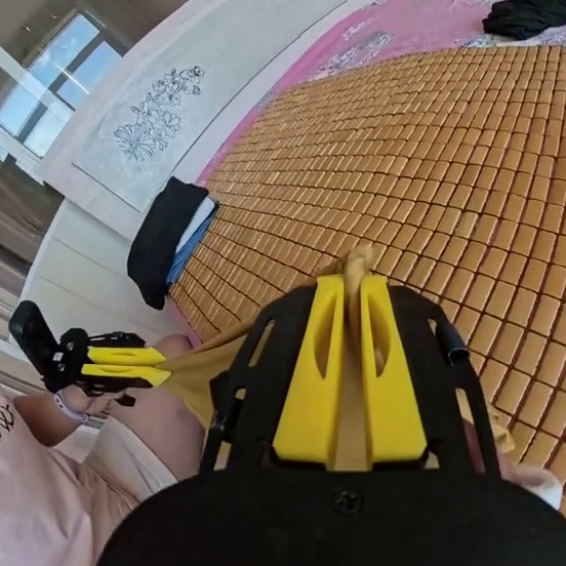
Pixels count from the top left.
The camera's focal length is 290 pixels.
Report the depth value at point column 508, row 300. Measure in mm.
It's roughly 228 mm from the lens.
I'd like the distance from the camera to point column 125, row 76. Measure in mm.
Looks like 847 mm.
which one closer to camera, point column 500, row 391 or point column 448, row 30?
The closer one is point column 500, row 391.
